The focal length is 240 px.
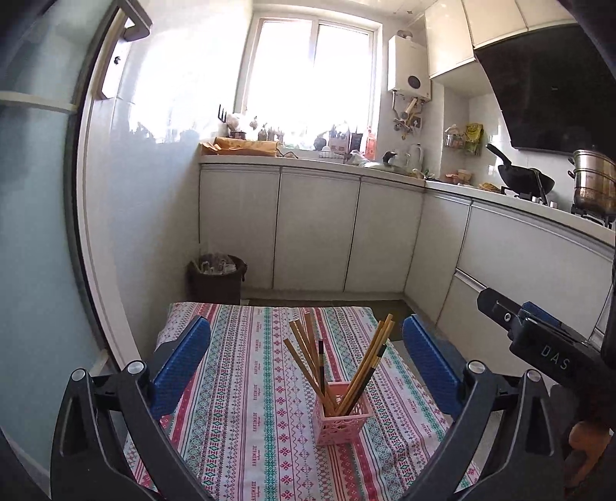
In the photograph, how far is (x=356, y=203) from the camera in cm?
115.4

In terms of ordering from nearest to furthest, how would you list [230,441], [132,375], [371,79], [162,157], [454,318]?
[132,375]
[230,441]
[162,157]
[454,318]
[371,79]

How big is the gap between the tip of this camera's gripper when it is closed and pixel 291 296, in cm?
117.0

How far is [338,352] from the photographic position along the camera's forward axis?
20.88 inches

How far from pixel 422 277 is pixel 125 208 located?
1.32 meters

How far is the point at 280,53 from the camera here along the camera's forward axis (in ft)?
4.49

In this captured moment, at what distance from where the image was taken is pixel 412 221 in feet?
4.01

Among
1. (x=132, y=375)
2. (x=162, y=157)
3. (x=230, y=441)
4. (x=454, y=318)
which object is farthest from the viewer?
(x=454, y=318)

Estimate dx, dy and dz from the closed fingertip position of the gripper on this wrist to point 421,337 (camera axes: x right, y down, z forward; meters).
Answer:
(0.050, 0.003, -0.039)

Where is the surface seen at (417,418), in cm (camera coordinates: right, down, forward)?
(21.2, 32.1, 33.9)

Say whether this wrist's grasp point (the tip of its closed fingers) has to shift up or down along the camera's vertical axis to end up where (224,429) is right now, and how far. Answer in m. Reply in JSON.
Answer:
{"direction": "down", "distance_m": 0.263}

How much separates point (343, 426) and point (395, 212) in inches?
43.66

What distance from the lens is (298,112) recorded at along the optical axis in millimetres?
1549

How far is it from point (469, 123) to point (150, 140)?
1919 millimetres

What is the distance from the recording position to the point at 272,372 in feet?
1.48

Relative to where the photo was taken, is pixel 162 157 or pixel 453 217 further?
pixel 453 217

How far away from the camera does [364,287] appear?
52.33 inches

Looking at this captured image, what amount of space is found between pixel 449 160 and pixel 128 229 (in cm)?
177.9

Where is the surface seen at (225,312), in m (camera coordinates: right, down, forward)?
(-0.230, 0.167, 0.623)

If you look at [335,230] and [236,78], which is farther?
[236,78]

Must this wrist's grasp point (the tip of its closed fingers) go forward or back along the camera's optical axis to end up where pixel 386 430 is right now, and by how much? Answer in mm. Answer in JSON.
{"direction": "forward", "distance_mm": 192}

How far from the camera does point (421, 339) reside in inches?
3.58

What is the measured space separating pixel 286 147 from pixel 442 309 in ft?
4.64

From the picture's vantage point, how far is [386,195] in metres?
1.16

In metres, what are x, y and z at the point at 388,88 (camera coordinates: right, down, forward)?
(0.601, -1.219, 1.389)

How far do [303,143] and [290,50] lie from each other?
0.85 metres

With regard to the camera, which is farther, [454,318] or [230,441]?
[454,318]
